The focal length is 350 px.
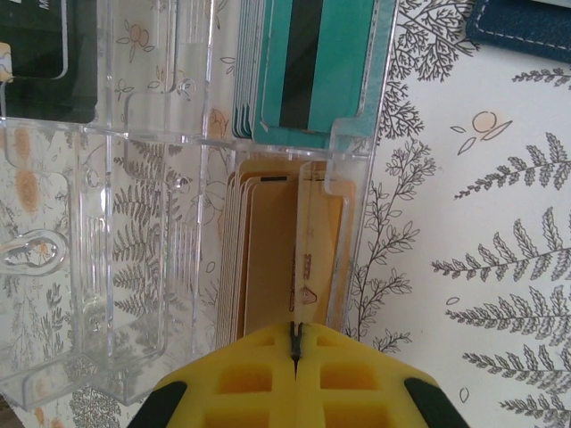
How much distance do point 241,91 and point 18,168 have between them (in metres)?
0.298

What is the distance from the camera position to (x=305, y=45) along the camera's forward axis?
0.351 feet

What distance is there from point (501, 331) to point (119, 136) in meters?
0.232

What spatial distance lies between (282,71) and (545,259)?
10.8cm

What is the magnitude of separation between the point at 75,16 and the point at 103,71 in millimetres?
17

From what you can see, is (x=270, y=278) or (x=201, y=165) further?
(x=201, y=165)

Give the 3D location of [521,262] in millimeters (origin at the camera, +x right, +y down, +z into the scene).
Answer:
(82, 17, 121)

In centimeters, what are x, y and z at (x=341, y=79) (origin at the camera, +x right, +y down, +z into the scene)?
(1.8, -4.7, 12.0)

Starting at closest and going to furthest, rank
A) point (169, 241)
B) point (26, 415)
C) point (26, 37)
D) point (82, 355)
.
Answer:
point (26, 37), point (169, 241), point (82, 355), point (26, 415)

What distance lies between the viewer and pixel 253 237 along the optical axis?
0.112 meters

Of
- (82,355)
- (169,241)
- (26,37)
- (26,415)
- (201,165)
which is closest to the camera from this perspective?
(26,37)

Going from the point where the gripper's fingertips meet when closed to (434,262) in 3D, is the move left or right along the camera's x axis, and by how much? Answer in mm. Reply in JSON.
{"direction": "right", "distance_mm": 56}

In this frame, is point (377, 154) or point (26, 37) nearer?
point (26, 37)

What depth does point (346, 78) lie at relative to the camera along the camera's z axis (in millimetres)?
121

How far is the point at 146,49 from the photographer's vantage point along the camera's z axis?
0.200 meters

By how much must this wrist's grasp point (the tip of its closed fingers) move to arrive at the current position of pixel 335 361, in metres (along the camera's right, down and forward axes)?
(0.008, -0.004, -0.023)

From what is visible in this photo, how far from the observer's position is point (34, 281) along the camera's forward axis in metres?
0.317

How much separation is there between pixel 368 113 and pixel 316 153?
0.029 metres

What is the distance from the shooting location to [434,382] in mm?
63

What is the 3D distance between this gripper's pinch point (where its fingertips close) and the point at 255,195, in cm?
4.5

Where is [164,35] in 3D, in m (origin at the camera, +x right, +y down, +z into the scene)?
(-0.069, -0.100, 0.192)

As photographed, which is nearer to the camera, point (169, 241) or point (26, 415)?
point (169, 241)

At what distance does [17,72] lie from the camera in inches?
4.08

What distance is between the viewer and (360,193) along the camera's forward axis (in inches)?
5.81

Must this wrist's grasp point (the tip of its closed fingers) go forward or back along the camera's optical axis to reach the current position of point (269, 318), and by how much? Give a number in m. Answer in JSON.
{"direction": "forward", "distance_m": 0.030}

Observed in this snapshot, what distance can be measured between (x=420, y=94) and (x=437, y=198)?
4.0 cm

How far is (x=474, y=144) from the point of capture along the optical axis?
0.124m
